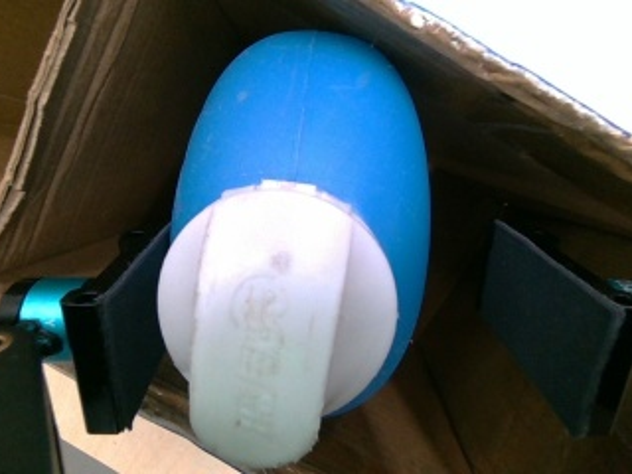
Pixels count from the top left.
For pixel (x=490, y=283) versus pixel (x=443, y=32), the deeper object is pixel (x=490, y=283).
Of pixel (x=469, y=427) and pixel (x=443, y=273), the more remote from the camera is pixel (x=443, y=273).
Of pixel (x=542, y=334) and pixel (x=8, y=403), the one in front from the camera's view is pixel (x=8, y=403).
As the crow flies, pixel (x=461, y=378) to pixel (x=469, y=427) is 2.6 centimeters.
